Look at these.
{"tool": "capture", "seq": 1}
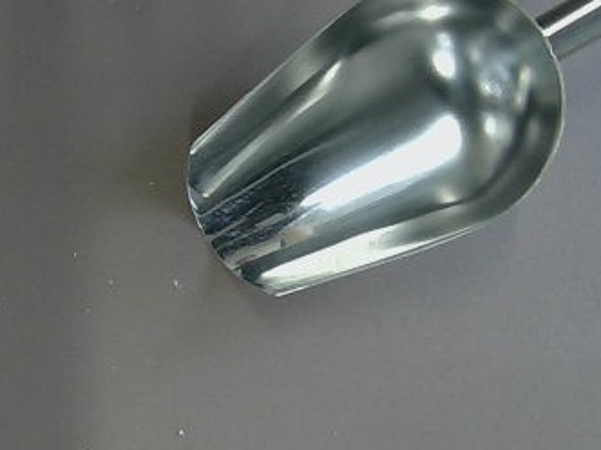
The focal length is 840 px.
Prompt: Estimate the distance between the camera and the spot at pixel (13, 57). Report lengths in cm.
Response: About 33.9 centimeters from the camera.

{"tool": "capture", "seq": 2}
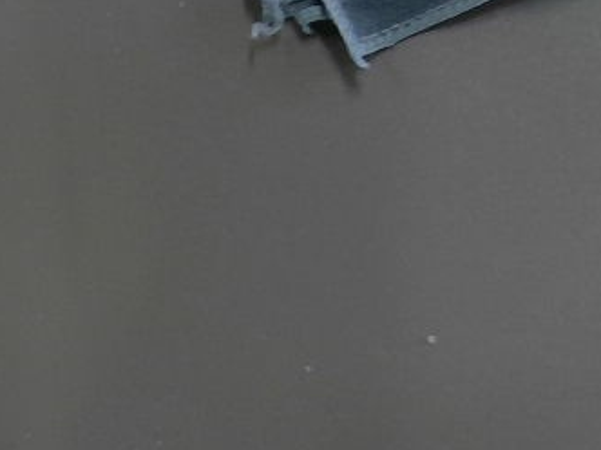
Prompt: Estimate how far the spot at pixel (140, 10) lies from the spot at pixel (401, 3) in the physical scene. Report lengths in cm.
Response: My estimate is 9.8 centimeters.

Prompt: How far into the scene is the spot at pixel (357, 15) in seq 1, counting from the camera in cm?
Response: About 32.0 centimeters.

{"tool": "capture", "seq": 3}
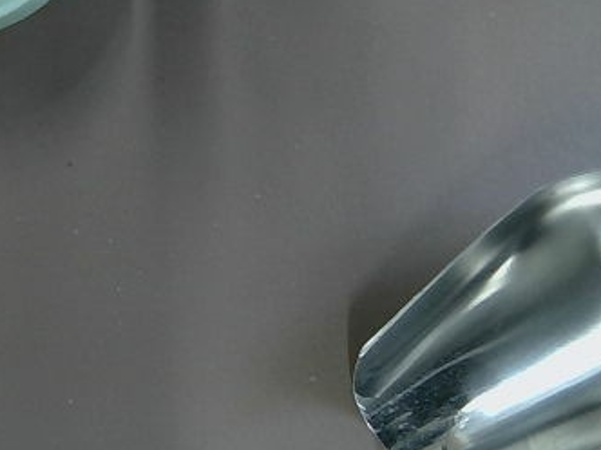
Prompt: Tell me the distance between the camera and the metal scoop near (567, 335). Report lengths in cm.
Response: The camera is 32.2 centimeters from the metal scoop near (567, 335).

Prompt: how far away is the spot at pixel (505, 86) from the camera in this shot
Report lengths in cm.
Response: Maybe 35.0 centimeters.

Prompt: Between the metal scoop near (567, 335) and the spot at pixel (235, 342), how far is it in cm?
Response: Roughly 12.7 centimeters.

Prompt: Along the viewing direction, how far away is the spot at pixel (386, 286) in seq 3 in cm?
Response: Its depth is about 34.3 centimeters.

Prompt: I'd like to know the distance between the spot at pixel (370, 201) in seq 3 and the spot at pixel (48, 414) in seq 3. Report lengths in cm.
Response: Roughly 15.7 centimeters in a straight line.

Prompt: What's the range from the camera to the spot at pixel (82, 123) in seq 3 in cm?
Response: Depth: 33.7 centimeters.

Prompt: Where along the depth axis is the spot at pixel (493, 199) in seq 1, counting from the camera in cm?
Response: About 33.4 centimeters from the camera.

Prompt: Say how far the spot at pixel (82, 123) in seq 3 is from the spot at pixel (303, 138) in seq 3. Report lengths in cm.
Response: I get 9.0 centimeters.

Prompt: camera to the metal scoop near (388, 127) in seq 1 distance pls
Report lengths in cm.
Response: About 33.2 centimeters from the camera.

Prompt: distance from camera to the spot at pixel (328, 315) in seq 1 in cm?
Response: That's 35.6 centimeters.

